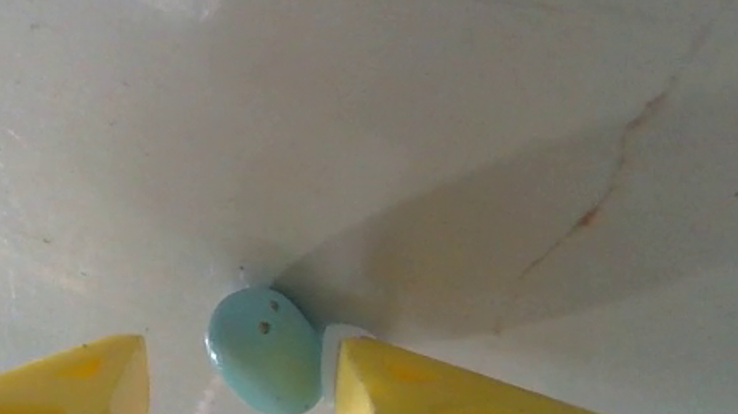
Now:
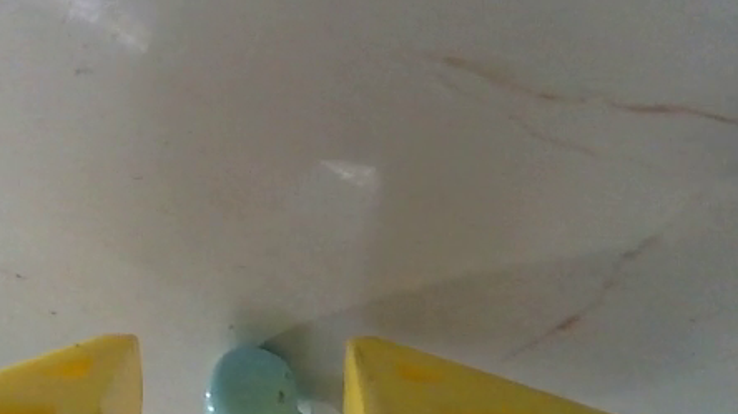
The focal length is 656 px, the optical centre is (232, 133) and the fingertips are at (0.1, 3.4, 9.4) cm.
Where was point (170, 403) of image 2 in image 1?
[188, 355]
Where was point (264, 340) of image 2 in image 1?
[273, 277]
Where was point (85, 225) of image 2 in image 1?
[84, 180]
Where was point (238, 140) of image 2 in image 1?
[188, 69]
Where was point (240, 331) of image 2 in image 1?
[248, 270]
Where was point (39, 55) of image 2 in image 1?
out of view
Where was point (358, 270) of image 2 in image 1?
[343, 186]
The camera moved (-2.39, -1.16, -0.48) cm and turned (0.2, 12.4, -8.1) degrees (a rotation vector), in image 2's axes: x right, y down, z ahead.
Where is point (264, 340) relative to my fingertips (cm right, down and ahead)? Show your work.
Match in image 1: (273, 277)
Lens distortion: small
With the camera's turn undone = (273, 277) rotated by (-0.2, -12.4, 8.1) degrees = (109, 276)
Disparity in x = 109 - 264 = -155 px
Pixels from centre = 109 - 232 = -123 px
Depth = (focal length × move right - pixels from centre × move ahead) / disparity = (656 × (-2.39) - (-123) × (-0.48)) / (-155) = (-1567.84 - 59.04) / (-155) = -1626.88 / (-155) = 10.5 cm
Right of the camera = (x - centre x) × depth / focal length = (264 - 232) × 10.5 / 656 = 0.5 cm
Down from the camera = (y - centre y) × depth / focal length = (340 - 133) × 10.5 / 656 = 3.3 cm
Offset = (right, down, depth) - fingertips = (0.5, 3.3, 10.5) - (0.1, 3.4, 9.4) = (0.4, -0.1, 1.1) cm
Between the fingers? maybe
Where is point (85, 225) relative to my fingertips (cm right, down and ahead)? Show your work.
Match in image 1: (84, 180)
Lens distortion: small
With the camera's turn undone = (84, 180) rotated by (-0.2, -12.4, 8.1) degrees = (-81, 152)
Disparity in x = -81 - 85 = -166 px
Pixels from centre = -81 - 232 = -313 px
Depth = (focal length × move right - pixels from centre × move ahead) / disparity = (656 × (-2.39) - (-313) × (-0.48)) / (-166) = (-1567.84 - 150.24) / (-166) = -1718.08 / (-166) = 10.3 cm
Right of the camera = (x - centre x) × depth / focal length = (85 - 232) × 10.3 / 656 = -2.3 cm
Down from the camera = (y - centre y) × depth / focal length = (225 - 133) × 10.3 / 656 = 1.4 cm
Offset = (right, down, depth) - fingertips = (-2.3, 1.4, 10.3) - (0.1, 3.4, 9.4) = (-2.4, -2.0, 0.9) cm
Between the fingers? no
